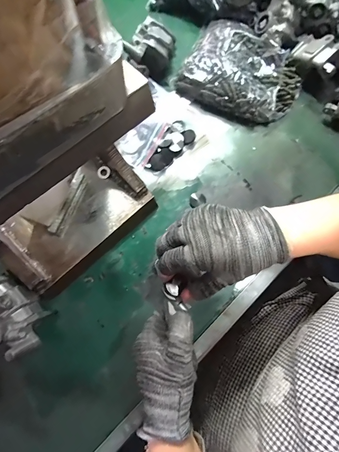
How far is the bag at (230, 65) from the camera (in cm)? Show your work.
Endpoints: (193, 45), (297, 97)
Actual size: about 19.2 cm
Size in the image = sqrt((297 - 193)^2 + (97 - 45)^2) = 116 px
Focal length: about 290 px
Depth = focal length * actual size / size in the image = 290 * 19.2 / 116 = 48.0 cm
